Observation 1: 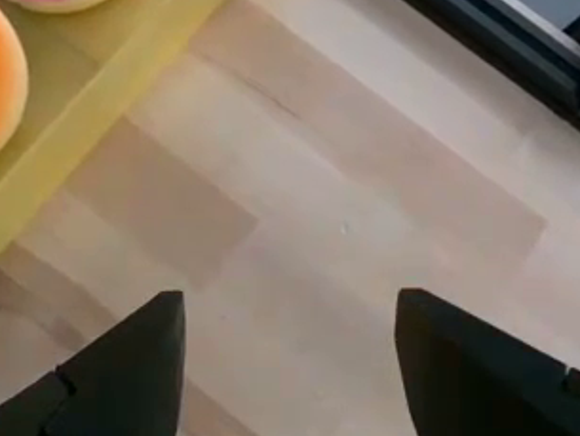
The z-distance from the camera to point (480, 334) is 88 millimeters.
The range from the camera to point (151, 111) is 289 millimeters.
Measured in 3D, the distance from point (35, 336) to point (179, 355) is 186 millimeters.
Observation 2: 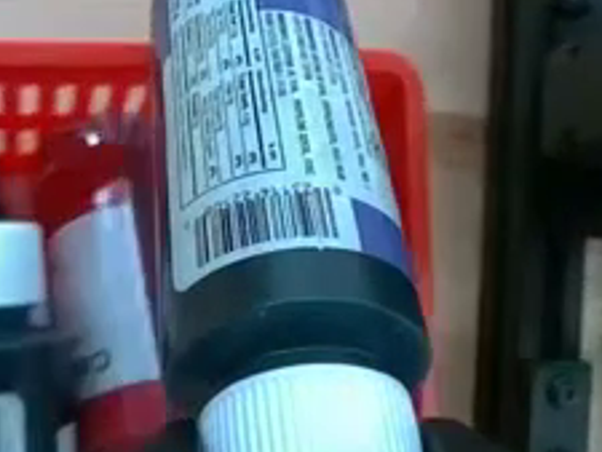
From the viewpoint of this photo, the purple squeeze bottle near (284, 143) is 106 millimeters away.
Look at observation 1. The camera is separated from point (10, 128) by 251 millimeters.
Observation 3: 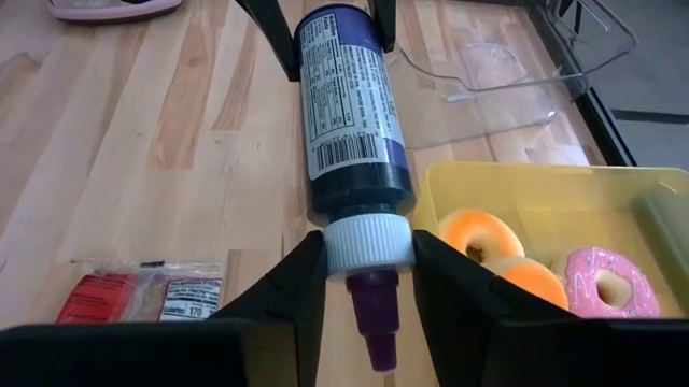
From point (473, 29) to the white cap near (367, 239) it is 515 millimeters.
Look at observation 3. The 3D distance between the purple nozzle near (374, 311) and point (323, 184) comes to 37 millimeters.
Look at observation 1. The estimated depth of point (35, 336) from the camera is 256 millimeters.
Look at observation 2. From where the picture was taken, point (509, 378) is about 229 millimeters away.
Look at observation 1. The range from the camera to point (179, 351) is 96 millimeters.
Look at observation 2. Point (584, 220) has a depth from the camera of 231 millimeters.
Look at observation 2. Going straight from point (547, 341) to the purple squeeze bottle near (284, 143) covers 149 millimeters.
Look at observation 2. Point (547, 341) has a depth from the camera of 233 millimeters.
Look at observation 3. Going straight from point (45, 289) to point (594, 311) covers 421 millimeters.
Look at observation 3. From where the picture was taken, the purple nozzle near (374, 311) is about 92 millimeters away.
